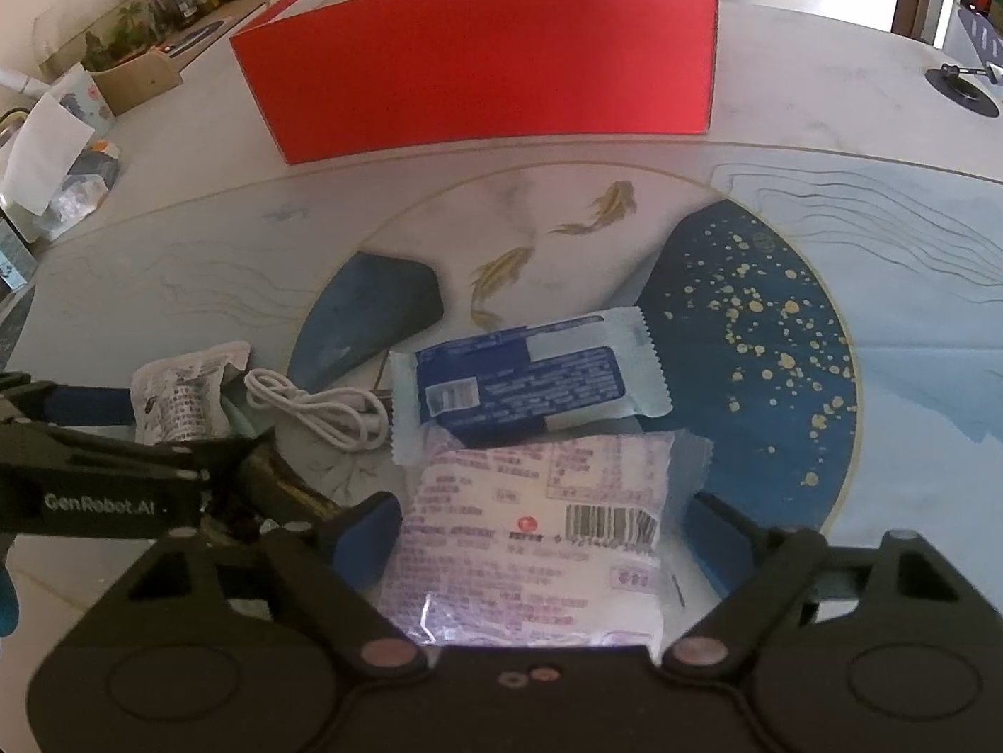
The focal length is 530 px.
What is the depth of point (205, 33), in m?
0.575
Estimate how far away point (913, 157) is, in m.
0.266
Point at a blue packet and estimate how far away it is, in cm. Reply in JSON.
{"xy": [508, 387], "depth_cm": 18.6}
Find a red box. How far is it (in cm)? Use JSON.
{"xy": [579, 19], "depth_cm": 22.3}
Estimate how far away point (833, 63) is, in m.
0.339
